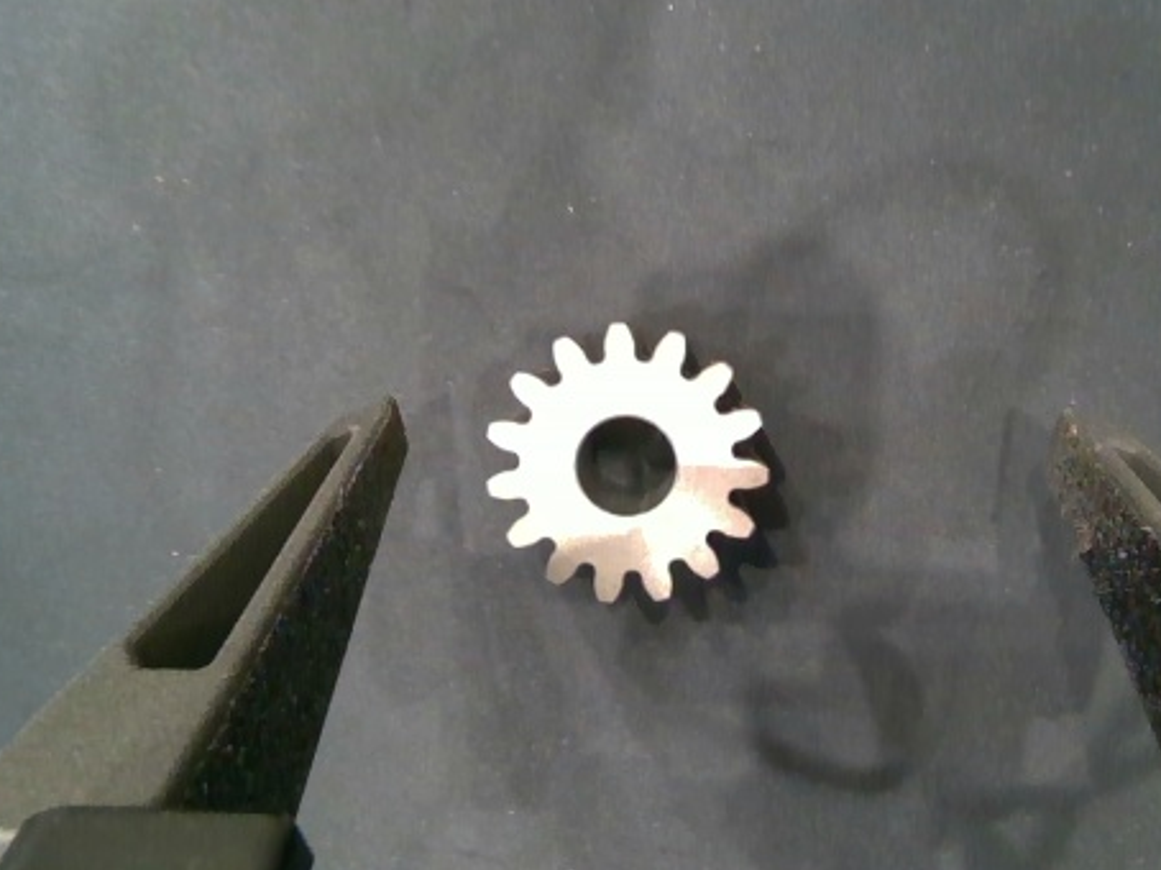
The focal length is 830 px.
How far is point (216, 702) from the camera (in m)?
0.072
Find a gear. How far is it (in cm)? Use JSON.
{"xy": [620, 400], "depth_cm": 12.2}
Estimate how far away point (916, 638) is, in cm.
15.3
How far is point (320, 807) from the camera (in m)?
0.160
